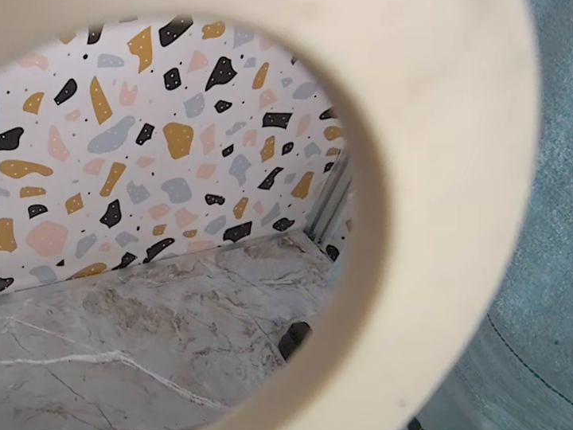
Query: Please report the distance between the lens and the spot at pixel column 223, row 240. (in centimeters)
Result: Its depth is about 85.6 centimeters.
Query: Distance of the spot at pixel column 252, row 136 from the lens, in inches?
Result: About 29.5 inches.
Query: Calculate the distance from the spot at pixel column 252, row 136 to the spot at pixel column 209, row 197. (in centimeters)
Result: ~10.2 centimeters
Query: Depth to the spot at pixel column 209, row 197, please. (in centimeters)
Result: Its depth is about 77.3 centimeters.
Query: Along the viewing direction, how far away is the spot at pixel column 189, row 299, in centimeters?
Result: Looks like 73.8 centimeters.
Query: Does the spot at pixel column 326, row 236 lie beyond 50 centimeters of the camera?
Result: yep
